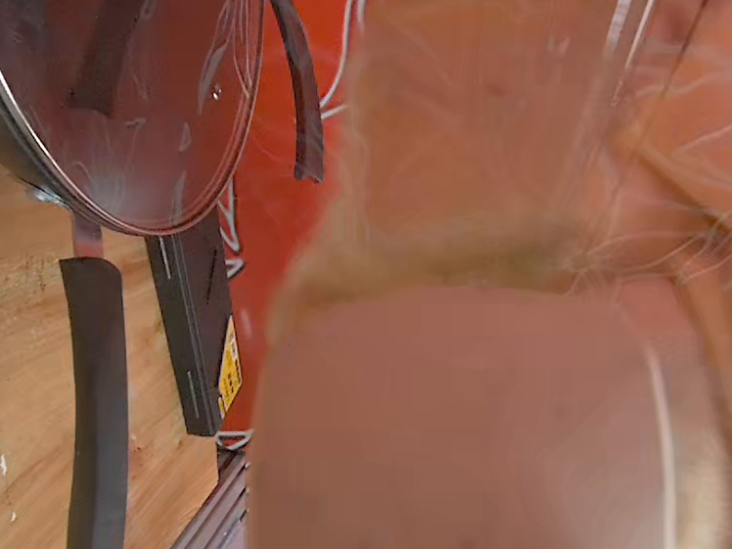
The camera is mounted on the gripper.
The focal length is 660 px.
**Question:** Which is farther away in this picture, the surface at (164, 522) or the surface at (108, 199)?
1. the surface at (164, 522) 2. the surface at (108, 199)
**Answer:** 1

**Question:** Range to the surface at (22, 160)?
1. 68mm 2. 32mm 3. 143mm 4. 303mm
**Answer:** 4

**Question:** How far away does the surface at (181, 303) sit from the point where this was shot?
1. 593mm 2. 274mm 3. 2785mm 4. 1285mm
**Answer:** 1

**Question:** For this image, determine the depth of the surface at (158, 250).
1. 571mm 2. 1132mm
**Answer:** 1

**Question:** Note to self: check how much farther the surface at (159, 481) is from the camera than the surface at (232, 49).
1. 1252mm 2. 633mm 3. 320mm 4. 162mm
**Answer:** 4

